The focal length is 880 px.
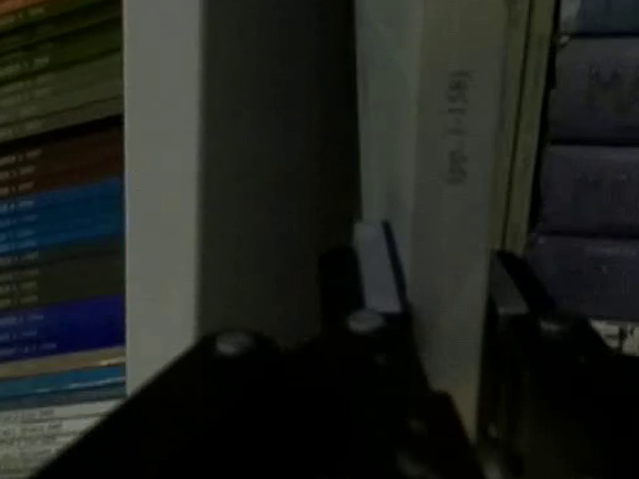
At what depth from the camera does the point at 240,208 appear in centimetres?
29.2

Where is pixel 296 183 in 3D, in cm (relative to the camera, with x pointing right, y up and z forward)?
(-1.0, 2.4, 36.7)

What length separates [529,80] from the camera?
0.361m

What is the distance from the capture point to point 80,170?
0.400 metres

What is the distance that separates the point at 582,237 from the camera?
379mm

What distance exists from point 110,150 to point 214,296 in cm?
14.5

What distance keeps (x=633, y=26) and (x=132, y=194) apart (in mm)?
205

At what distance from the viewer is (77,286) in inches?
16.22

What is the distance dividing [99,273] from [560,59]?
0.736 feet

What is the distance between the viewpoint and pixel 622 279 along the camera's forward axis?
0.380 m

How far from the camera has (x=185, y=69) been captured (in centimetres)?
24.2

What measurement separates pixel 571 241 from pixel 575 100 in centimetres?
6.1

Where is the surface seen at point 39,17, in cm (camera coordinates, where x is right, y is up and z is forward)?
(-12.9, 10.2, 38.9)

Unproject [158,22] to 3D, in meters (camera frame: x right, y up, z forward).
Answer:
(-0.045, 0.061, 0.239)

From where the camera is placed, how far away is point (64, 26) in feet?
1.275

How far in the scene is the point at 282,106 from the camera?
1.077 feet
